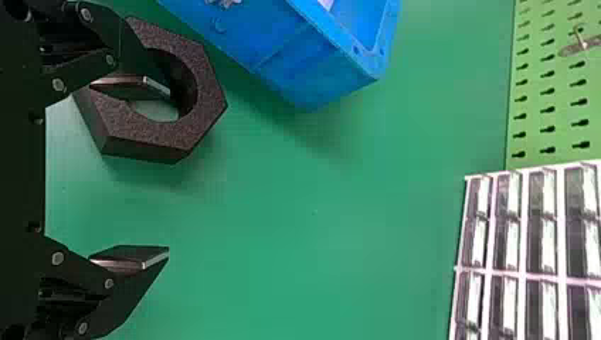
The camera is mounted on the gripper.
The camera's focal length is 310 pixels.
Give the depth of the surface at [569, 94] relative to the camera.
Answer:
61.8 centimetres
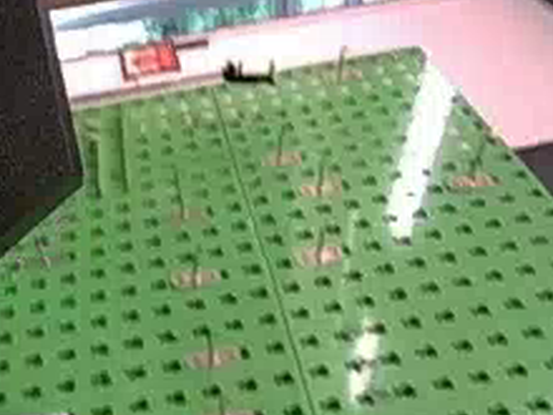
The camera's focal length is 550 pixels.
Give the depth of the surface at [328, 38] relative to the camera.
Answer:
164.8 centimetres
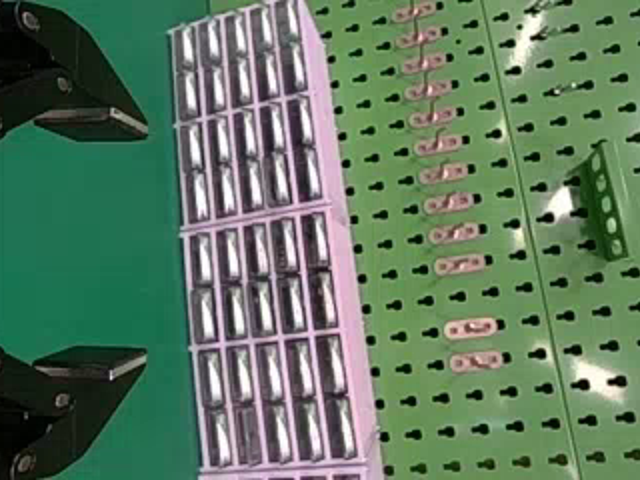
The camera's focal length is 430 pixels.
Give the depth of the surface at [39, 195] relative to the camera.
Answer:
40.7 centimetres
